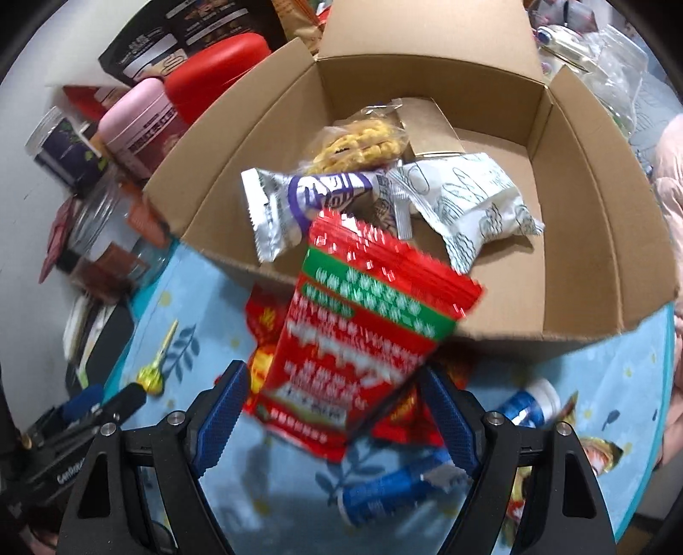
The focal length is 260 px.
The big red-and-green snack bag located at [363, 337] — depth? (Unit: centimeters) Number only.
8.9
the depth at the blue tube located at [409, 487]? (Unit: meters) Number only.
0.110
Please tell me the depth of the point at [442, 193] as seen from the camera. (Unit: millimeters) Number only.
147
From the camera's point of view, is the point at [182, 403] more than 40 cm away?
No.
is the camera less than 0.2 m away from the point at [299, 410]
Yes.
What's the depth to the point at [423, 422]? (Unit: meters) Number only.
0.125
